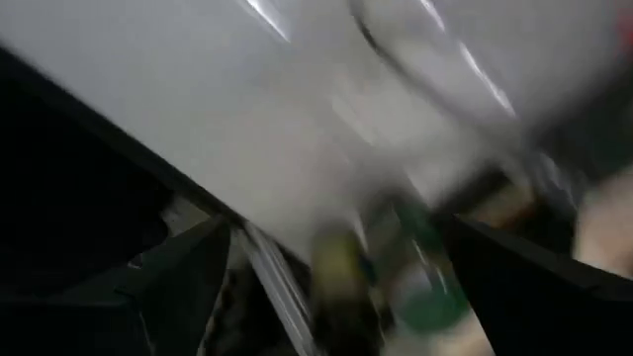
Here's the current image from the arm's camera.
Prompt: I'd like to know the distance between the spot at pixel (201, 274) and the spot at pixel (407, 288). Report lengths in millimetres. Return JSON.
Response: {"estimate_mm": 152}

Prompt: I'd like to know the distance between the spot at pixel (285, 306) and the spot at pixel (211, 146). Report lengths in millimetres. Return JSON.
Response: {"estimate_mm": 139}

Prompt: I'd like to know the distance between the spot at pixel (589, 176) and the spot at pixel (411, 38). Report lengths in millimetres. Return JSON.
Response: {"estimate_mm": 172}

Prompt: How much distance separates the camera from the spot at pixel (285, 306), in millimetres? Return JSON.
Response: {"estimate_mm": 258}

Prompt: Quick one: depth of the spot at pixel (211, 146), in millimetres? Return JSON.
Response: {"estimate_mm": 252}

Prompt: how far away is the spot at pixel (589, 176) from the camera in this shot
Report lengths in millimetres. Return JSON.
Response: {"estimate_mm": 241}

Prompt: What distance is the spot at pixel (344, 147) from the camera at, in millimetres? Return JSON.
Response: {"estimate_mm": 251}

